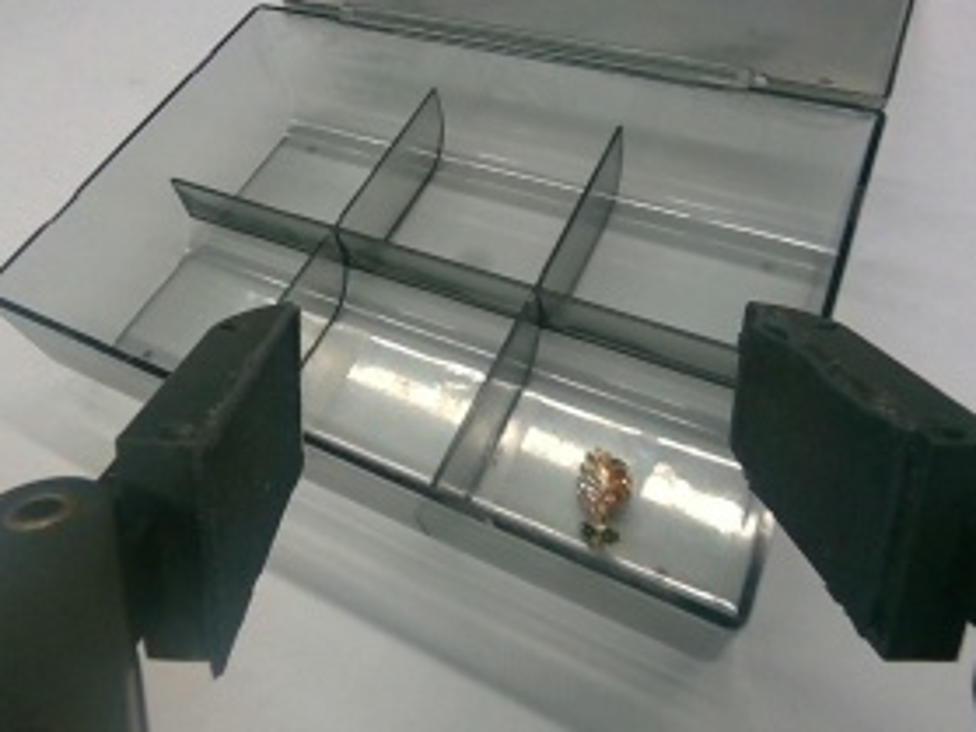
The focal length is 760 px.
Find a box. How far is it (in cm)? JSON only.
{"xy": [515, 155], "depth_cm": 23.9}
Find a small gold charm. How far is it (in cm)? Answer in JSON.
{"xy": [603, 488], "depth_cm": 16.7}
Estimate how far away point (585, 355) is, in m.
0.192
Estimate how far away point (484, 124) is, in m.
0.240
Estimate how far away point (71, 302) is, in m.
0.206
